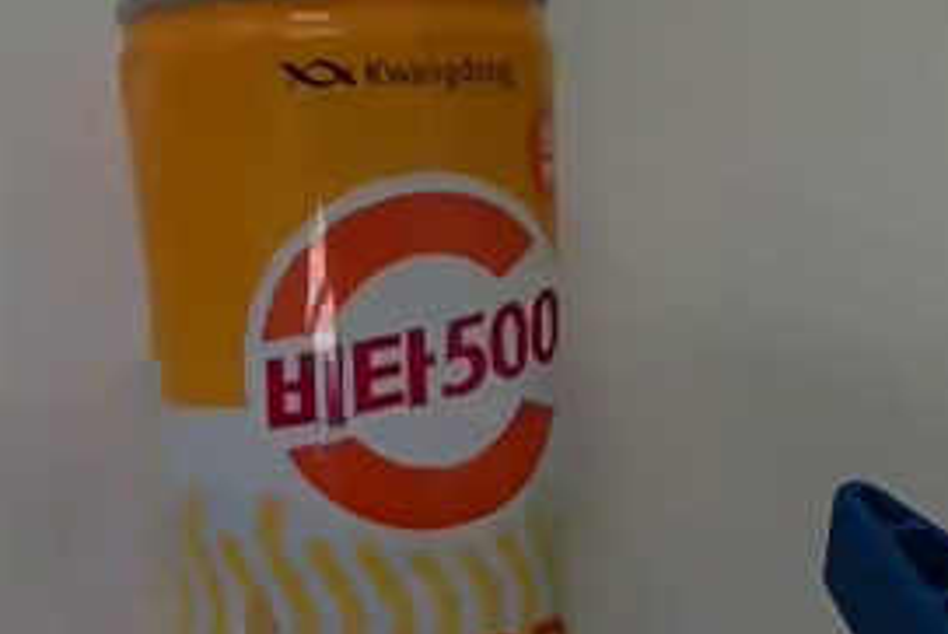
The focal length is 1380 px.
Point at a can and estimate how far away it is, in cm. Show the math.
Pixel: (355, 295)
Endpoints: (176, 595), (560, 576)
Size in pixels = sqrt((560 - 176)^2 + (595 - 576)^2) = 384 px
True size: about 4.1 cm
Distance from the camera = focal length * true size / size in pixels = 1380 * 4.1 / 384 = 14.7 cm
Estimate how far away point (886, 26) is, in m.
0.22
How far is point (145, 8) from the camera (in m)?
0.15
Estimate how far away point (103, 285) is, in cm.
18.4
